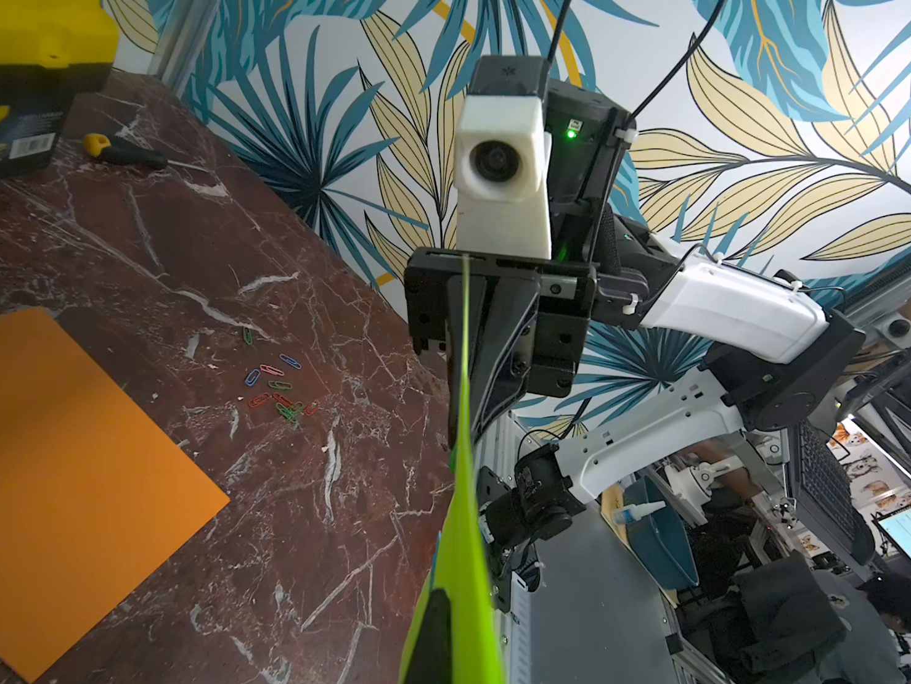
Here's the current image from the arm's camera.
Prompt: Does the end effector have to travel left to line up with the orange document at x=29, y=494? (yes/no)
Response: Yes.

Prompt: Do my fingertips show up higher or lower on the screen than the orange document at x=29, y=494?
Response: Lower.

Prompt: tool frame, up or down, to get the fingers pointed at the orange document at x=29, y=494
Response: down

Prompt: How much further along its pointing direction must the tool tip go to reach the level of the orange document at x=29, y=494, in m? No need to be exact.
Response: 0.14

